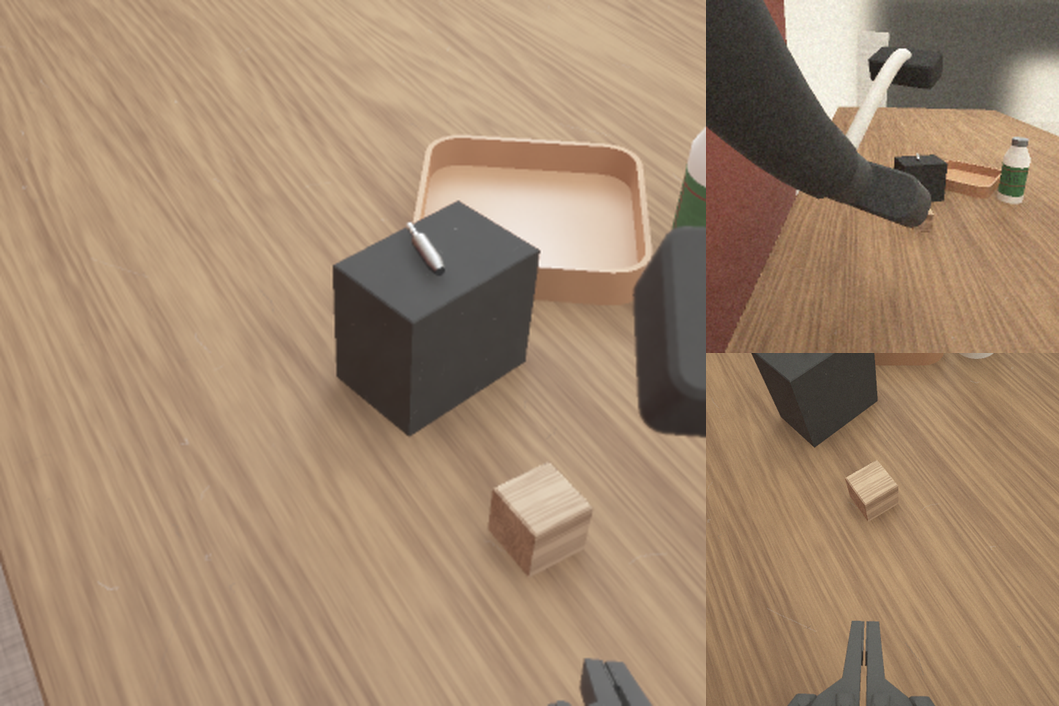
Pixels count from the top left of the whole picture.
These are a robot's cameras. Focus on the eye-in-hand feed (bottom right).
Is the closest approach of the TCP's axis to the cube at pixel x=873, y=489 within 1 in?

Yep.

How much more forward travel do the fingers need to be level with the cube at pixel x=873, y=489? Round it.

5 in more.

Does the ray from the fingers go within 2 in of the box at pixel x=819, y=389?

Nope.

